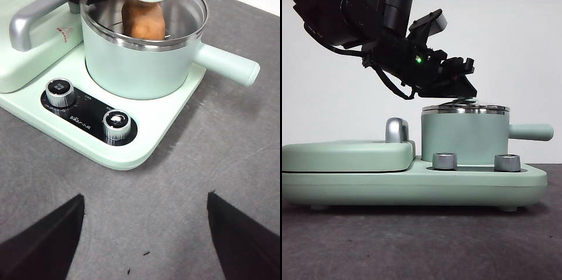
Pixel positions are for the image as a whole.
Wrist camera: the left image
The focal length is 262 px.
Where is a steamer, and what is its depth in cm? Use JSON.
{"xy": [140, 66], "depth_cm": 31.0}
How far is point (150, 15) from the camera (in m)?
0.326
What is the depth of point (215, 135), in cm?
41.0
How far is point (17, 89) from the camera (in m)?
0.342
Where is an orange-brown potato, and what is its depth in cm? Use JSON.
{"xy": [143, 20], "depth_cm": 32.3}
